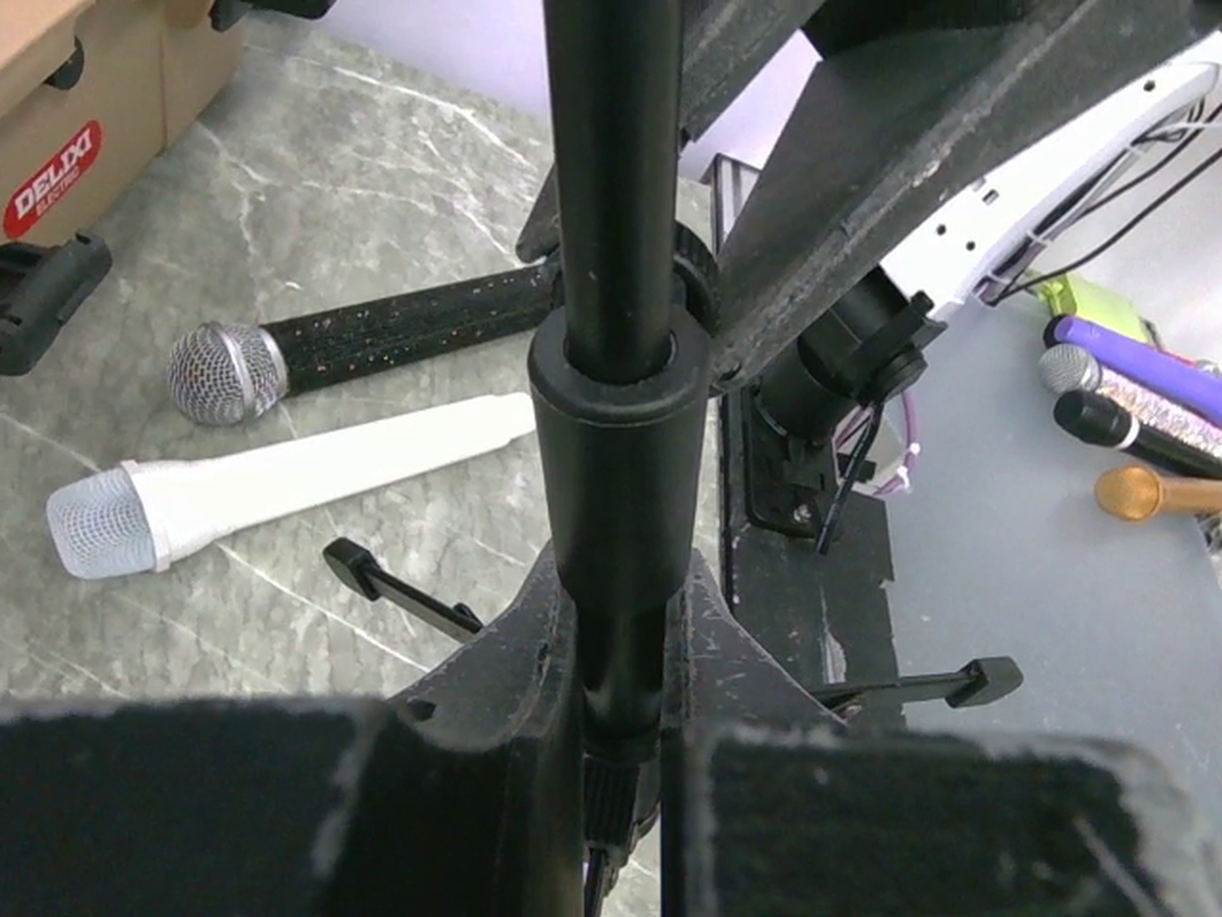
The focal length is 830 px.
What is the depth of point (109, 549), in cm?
33.3
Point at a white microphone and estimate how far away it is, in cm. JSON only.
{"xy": [144, 514], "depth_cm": 33.6}
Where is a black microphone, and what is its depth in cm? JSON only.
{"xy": [1089, 415], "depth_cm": 73.0}
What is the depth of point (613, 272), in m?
0.071
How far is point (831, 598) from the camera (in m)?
0.524
